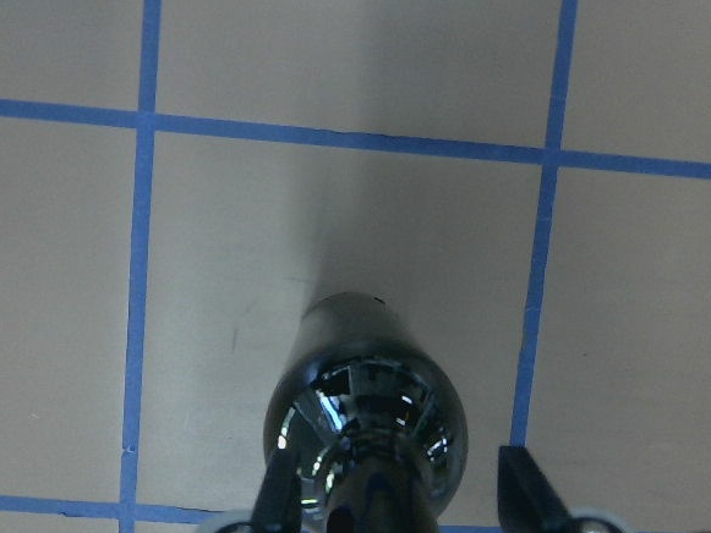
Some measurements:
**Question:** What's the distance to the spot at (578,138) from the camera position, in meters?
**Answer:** 0.34 m.

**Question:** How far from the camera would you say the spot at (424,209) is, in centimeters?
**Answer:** 34 cm.

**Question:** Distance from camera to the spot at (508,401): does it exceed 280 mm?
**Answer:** Yes.

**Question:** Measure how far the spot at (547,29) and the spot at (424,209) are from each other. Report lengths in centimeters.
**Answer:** 13 cm.

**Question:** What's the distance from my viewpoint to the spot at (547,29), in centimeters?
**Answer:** 34 cm.

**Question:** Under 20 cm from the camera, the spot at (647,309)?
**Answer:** No.

